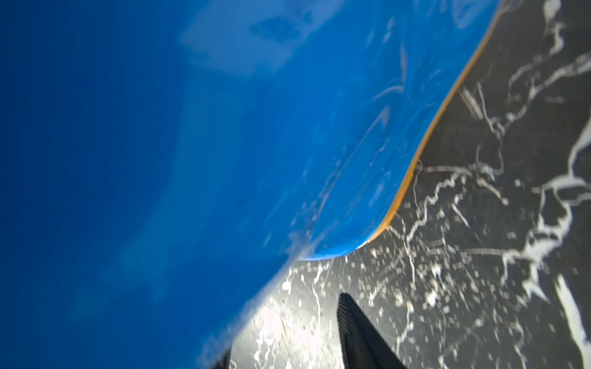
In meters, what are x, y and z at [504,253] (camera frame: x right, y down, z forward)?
(0.159, 0.045, 0.151)

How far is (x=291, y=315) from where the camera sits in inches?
8.15

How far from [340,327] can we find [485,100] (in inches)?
7.37

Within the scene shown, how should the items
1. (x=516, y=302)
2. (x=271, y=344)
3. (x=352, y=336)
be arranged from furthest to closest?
(x=271, y=344)
(x=516, y=302)
(x=352, y=336)

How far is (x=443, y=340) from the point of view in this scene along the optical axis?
163 mm

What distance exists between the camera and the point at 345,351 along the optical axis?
82mm

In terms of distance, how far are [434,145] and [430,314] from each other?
0.13m

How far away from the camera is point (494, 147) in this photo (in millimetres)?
155

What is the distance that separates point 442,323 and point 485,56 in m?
0.20

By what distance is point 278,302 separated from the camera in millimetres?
212

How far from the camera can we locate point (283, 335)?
209 mm

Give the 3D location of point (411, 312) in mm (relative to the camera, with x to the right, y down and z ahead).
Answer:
(103, 97, 171)

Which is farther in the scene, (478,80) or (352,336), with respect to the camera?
(478,80)

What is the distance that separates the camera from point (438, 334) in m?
0.16

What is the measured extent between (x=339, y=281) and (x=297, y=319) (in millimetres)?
58

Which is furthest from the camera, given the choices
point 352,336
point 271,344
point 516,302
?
point 271,344

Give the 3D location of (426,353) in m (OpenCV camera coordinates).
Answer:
(0.112, 0.125, 0.166)

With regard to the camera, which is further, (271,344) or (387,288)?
(271,344)

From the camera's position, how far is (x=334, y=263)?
0.19 metres

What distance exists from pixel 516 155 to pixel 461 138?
3.5 centimetres

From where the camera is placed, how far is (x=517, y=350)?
0.15 metres

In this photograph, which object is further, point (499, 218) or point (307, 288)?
point (307, 288)

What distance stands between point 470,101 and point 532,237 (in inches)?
3.98
